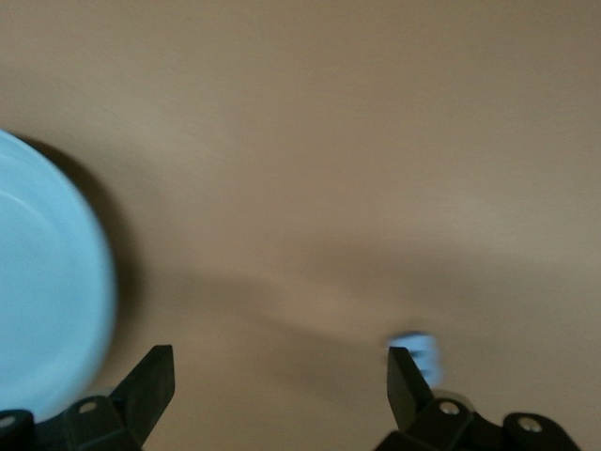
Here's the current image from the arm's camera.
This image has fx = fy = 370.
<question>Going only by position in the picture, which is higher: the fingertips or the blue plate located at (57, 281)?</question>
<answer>the blue plate located at (57, 281)</answer>
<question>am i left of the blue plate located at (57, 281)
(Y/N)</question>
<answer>N</answer>
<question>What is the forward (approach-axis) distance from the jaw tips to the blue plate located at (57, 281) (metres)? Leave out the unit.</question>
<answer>0.07</answer>
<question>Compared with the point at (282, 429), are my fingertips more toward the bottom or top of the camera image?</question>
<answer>top</answer>
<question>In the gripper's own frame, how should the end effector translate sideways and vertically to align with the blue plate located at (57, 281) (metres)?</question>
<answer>left by 0.15, then up by 0.02</answer>
